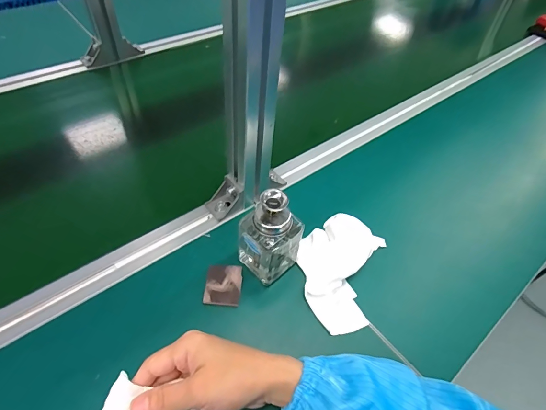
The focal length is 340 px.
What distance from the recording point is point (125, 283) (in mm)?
384

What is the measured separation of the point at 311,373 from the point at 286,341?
8.7cm

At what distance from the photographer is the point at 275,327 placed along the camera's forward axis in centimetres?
37.3

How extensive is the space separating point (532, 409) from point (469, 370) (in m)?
0.185

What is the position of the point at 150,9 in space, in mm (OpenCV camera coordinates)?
(-339, -541, 954)

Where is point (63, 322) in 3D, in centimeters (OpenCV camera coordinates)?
(-21.6, 12.1, 35.4)

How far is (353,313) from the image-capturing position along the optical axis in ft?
1.237

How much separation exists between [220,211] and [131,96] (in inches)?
17.22

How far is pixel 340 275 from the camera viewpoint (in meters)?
0.384

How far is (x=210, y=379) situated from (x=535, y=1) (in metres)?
2.416

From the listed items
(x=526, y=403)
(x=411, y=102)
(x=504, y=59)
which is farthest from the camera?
(x=526, y=403)

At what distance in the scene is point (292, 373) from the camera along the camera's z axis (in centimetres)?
28.2

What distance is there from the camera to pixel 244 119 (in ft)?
1.172

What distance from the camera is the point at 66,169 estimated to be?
1.808ft

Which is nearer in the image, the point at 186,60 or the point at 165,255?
the point at 165,255

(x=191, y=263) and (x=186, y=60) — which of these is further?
(x=186, y=60)

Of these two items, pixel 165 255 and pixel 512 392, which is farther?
pixel 512 392

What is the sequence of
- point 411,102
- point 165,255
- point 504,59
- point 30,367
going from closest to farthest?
point 30,367, point 165,255, point 411,102, point 504,59

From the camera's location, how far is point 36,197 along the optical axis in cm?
49.5

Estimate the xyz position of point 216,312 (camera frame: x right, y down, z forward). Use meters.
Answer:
(-0.061, 0.117, 0.373)

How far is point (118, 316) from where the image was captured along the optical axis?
0.361 meters

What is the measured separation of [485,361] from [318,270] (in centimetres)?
110.0

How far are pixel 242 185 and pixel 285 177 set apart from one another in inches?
3.78
